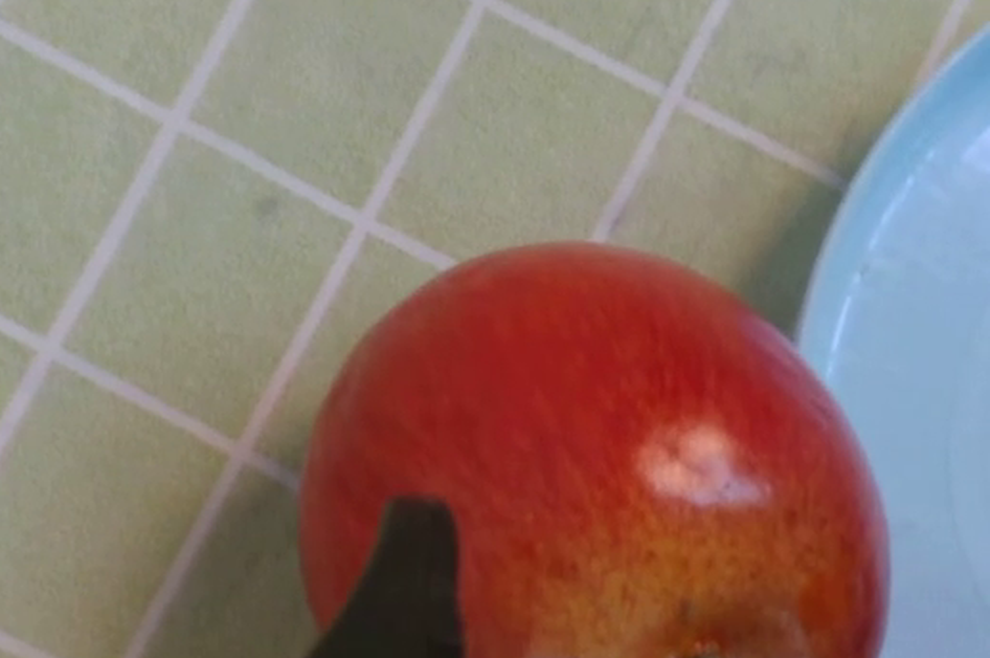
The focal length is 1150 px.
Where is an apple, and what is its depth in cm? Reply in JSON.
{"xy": [606, 481], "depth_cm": 13.6}
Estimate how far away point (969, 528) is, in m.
0.20
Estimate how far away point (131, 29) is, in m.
0.22
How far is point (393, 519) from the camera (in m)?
0.10
